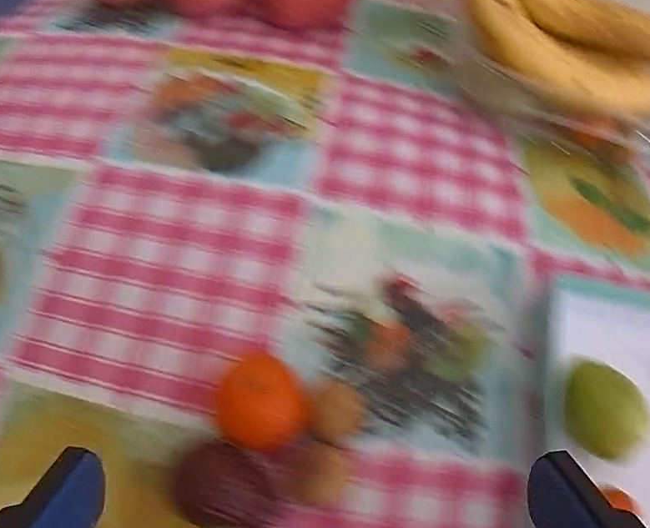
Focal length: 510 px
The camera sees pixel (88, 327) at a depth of 217 millimetres.
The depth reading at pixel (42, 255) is 232 millimetres.
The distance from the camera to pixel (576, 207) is 293 millimetres.
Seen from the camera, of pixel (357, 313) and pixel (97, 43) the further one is pixel (97, 43).
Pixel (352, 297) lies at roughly 243 millimetres from the camera.
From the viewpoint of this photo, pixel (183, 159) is 271 millimetres away.
